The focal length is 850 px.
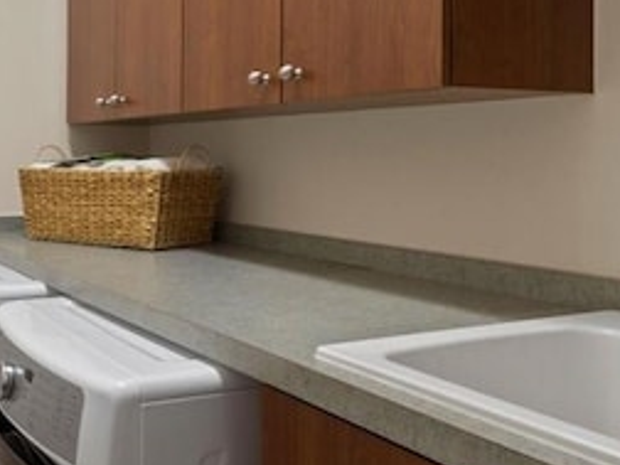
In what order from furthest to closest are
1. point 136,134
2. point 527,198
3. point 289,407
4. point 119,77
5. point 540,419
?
point 136,134 > point 119,77 > point 527,198 > point 289,407 > point 540,419

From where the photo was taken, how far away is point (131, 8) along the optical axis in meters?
2.19

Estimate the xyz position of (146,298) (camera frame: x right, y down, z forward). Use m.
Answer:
(-0.28, 0.11, 1.45)

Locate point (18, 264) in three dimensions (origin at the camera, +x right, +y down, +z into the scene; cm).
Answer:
(-69, 8, 195)

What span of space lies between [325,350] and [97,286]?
2.12 feet

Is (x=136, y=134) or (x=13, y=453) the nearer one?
(x=13, y=453)

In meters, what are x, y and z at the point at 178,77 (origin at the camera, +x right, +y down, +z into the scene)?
(-0.31, -0.37, 2.01)

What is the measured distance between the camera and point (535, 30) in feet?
4.62

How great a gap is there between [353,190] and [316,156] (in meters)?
0.17

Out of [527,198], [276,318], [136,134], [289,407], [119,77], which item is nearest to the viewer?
[289,407]

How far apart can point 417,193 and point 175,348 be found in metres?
0.73

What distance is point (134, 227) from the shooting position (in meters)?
2.19

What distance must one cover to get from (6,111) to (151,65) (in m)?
0.70

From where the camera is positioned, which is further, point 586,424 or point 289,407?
point 586,424

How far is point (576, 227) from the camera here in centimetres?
154

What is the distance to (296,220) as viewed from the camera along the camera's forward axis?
7.27 ft

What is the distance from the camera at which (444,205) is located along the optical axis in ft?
5.87

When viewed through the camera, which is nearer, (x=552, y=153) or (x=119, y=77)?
(x=552, y=153)

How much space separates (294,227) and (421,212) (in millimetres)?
467

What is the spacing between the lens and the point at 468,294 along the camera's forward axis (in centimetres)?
167

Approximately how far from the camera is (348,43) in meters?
1.50

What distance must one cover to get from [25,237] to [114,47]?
0.62 m

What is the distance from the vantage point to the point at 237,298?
1.51 meters
